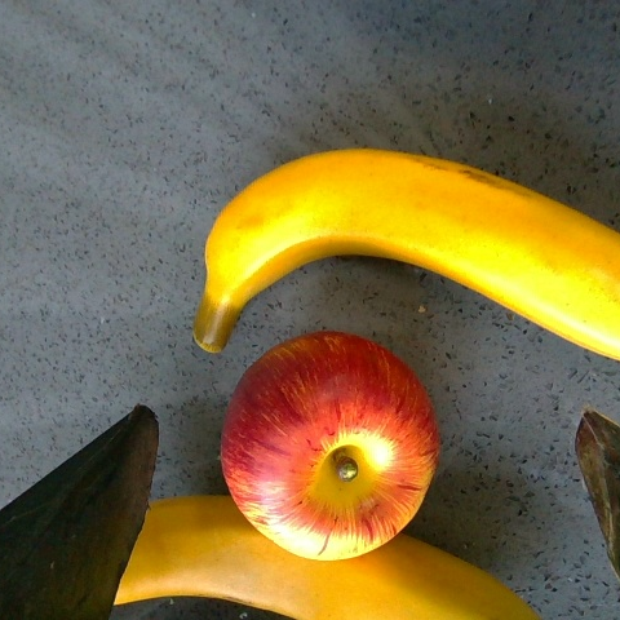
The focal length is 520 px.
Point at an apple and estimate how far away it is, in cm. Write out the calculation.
Position in the image: (331, 442)
Endpoints: (279, 544), (378, 345)
Size in pixels = sqrt((378 - 279)^2 + (544 - 345)^2) = 222 px
Real size ≈ 6.9 cm
Distance = focal length * real size / size in pixels = 520 * 6.9 / 222 = 16.2 cm
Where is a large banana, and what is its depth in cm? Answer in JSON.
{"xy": [448, 218], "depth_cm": 16.9}
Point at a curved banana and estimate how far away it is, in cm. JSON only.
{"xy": [199, 548], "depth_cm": 19.9}
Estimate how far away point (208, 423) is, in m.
0.248
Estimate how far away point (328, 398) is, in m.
0.151
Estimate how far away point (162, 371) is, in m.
0.262
